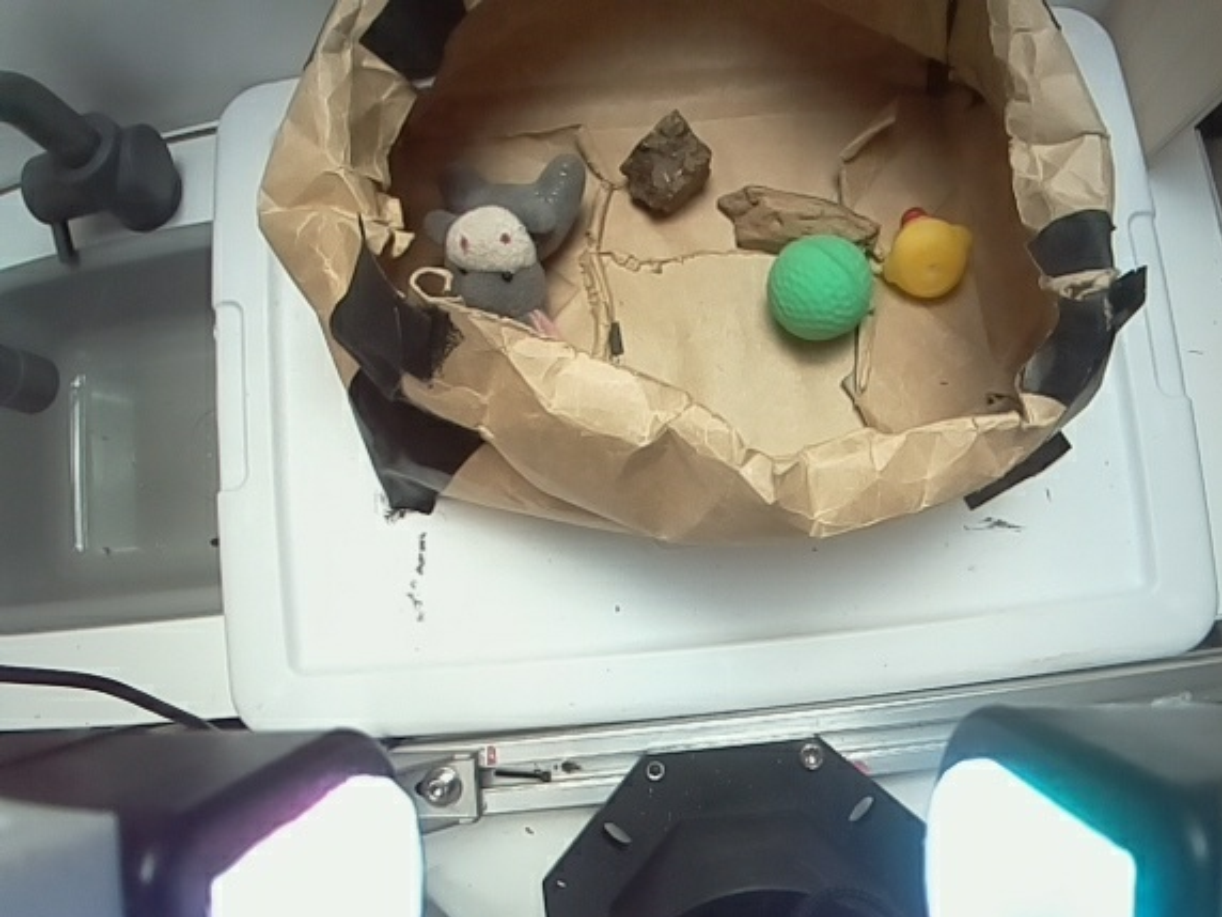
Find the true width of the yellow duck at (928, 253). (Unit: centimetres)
3.0

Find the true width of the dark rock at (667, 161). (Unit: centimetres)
3.7

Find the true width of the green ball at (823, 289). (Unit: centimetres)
4.0

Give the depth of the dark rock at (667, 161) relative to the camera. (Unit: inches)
11.0

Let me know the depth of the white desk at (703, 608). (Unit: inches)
11.2

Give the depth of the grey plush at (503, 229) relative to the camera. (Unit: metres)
0.258

